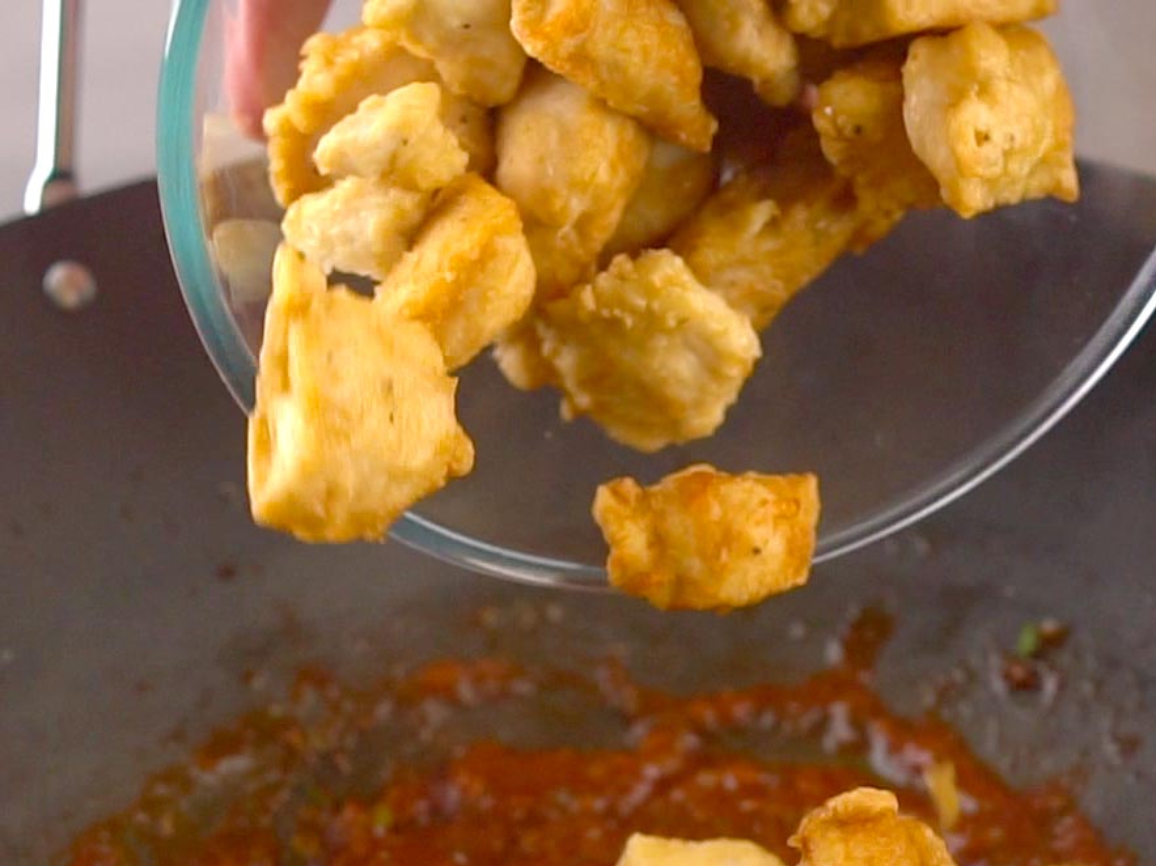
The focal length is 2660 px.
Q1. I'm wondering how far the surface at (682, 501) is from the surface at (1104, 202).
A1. Going straight from the surface at (1104, 202) to the surface at (682, 501) covers 13.0 cm.

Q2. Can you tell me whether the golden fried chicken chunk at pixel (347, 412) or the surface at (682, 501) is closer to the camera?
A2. In the depth comparison of the golden fried chicken chunk at pixel (347, 412) and the surface at (682, 501), the closer one is the golden fried chicken chunk at pixel (347, 412).

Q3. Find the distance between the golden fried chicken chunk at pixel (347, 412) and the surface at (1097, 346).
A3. Going straight from the golden fried chicken chunk at pixel (347, 412) to the surface at (1097, 346) covers 18.7 cm.

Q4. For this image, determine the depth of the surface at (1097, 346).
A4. Measured from the camera, the surface at (1097, 346) is 55.1 cm away.

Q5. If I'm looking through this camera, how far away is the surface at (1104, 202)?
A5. The photo places the surface at (1104, 202) at a depth of 56.5 cm.

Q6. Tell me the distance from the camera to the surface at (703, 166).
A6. The surface at (703, 166) sits 51.5 cm from the camera.

